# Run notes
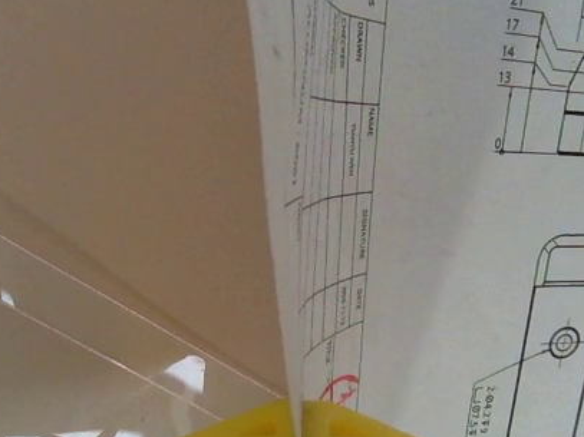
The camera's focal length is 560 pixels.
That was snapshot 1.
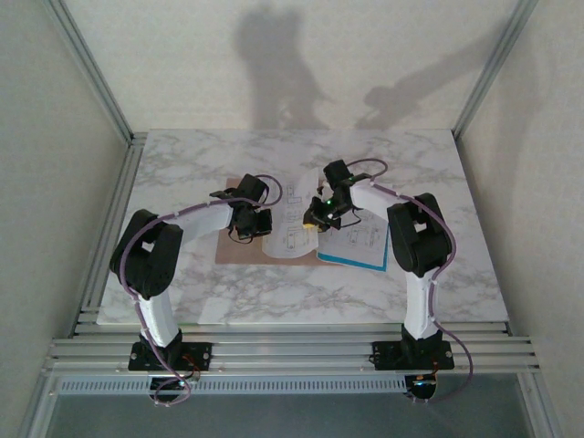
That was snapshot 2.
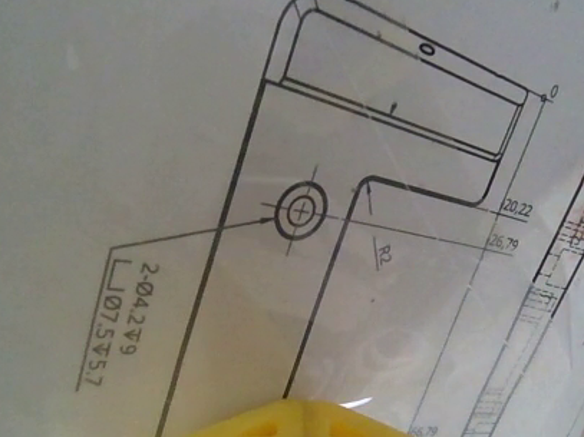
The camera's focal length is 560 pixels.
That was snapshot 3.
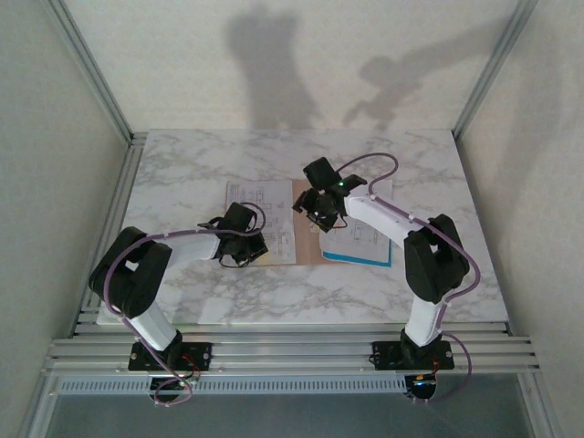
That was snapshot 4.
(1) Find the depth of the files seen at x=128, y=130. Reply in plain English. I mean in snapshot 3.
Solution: The files seen at x=128, y=130 appear at a camera distance of 6.0 cm.
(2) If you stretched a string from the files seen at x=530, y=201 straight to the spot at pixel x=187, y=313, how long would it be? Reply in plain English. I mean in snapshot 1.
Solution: The 3D distance between the files seen at x=530, y=201 and the spot at pixel x=187, y=313 comes to 7.8 cm.
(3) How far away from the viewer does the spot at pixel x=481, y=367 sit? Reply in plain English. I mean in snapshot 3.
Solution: Judging by eye, the spot at pixel x=481, y=367 is 10.4 cm from the camera.
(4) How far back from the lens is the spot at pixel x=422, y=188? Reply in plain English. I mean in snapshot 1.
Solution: From where the picture was taken, the spot at pixel x=422, y=188 is about 11.6 cm away.
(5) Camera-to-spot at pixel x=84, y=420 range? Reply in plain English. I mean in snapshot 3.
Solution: In camera coordinates, the spot at pixel x=84, y=420 has a depth of 6.9 cm.
